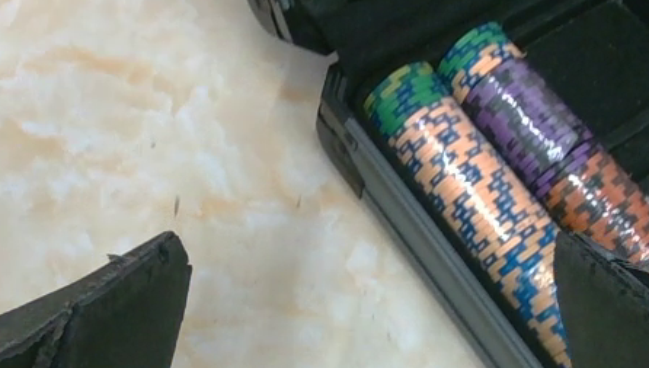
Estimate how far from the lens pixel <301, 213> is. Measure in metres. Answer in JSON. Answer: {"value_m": 0.299}
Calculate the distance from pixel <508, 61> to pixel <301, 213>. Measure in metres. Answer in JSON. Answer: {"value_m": 0.120}
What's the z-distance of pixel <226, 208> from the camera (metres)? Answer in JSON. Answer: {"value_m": 0.297}
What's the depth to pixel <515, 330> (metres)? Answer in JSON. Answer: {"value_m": 0.231}
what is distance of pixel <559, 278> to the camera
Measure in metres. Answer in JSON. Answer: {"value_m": 0.141}
